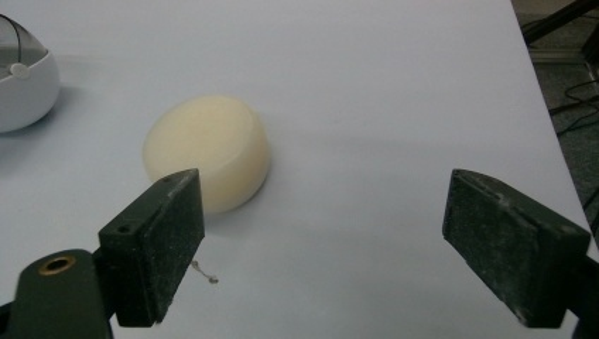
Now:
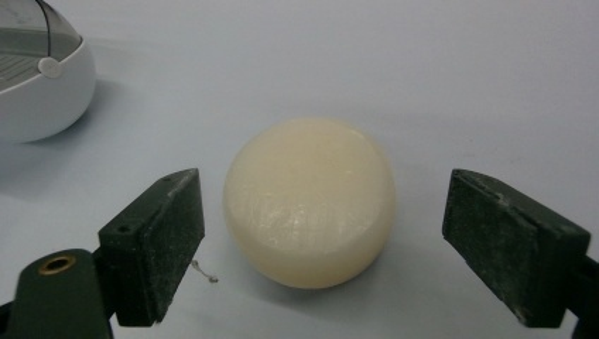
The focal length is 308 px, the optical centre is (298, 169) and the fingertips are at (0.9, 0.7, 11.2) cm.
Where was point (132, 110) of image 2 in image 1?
[89, 108]
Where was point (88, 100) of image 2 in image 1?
[52, 100]
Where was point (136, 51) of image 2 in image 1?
[95, 62]
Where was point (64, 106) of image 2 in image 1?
[31, 103]
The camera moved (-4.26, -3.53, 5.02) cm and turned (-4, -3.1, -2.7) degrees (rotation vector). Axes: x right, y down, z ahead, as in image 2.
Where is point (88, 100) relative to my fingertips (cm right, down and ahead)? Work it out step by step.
In image 1: (52, 100)
Lens distortion: small
Corrected for the turn = (52, 100) rotated by (4, 3.1, 2.7) degrees = (78, 69)
Shift in y = 69 - 100 = -31 px
Pixels from centre = 69 - 169 = -100 px
Depth = (focal length × move down - pixels from centre × move ahead) / shift = (308 × (-3.53) - (-100) × 5.02) / (-31) = (-1087.24 - (-502)) / (-31) = -585.24 / (-31) = 18.9 cm
Right of the camera ≈ -13.0 cm
Down from the camera ≈ -4.3 cm
Offset = (right, down, depth) - fingertips = (-13.0, -4.3, 18.9) - (0.9, 0.7, 11.2) = (-13.9, -5.0, 7.7) cm
Between the fingers? no
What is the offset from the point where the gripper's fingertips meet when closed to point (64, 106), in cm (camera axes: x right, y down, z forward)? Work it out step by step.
In image 1: (31, 103)
Lens distortion: small
Corrected for the turn = (31, 103) rotated by (4, 3.1, 2.7) degrees = (58, 72)
Shift in y = 72 - 106 = -34 px
Pixels from centre = 72 - 169 = -97 px
Depth = (focal length × move down - pixels from centre × move ahead) / shift = (308 × (-3.53) - (-97) × 5.02) / (-34) = (-1087.24 - (-486.94)) / (-34) = -600.3 / (-34) = 17.7 cm
Right of the camera ≈ -13.6 cm
Down from the camera ≈ -3.6 cm
Offset = (right, down, depth) - fingertips = (-13.6, -3.6, 17.7) - (0.9, 0.7, 11.2) = (-14.5, -4.3, 6.5) cm
Between the fingers? no
